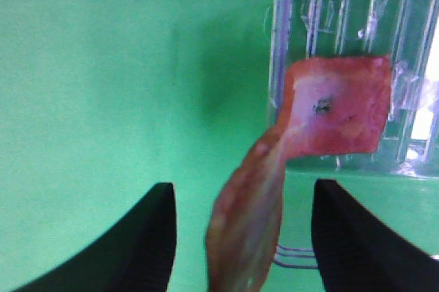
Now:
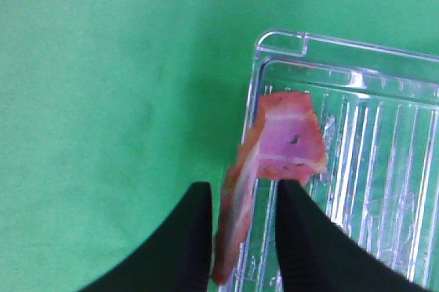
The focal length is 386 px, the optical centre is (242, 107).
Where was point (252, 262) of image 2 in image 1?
[330, 8]
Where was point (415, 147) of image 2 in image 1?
out of view
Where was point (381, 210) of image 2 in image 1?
out of view
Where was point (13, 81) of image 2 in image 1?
out of view
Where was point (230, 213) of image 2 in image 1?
moved
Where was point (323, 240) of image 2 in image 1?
on the gripper
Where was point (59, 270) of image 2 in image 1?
[80, 27]
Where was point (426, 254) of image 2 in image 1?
out of view
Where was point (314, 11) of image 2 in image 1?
out of view
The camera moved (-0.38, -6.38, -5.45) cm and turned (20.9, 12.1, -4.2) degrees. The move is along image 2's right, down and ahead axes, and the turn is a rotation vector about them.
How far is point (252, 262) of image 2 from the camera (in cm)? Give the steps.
In image 1: (330, 8)
Lens distortion: small
Corrected for the turn = (330, 8) rotated by (-20.9, -12.1, 4.2) degrees = (247, 156)
Parallax in y = 156 − 262 = -106 px
Pixels from centre = 156 − 107 = 49 px
Depth = (focal length × move down − pixels from centre × move ahead) / parallax = (386 × (-6.38) − 49 × (-5.45)) / (-106) = (-2462.68 − (-267.05)) / (-106) = -2195.63 / (-106) = 20.7 cm
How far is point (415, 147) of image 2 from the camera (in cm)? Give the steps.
In image 1: out of view, so can't triangulate
Depth ≈ 22.2 cm
